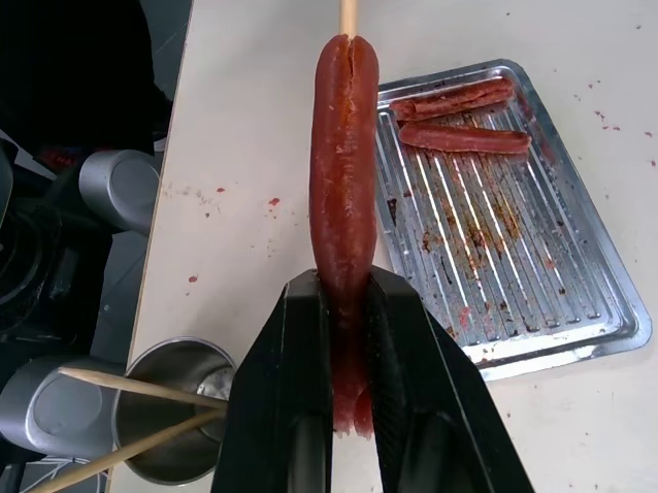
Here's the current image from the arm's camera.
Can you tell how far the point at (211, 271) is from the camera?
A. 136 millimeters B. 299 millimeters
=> B.
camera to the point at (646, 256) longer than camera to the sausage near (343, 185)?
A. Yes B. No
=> A.
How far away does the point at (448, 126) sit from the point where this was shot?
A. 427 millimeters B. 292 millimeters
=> B.
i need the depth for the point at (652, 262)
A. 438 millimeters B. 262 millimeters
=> B.
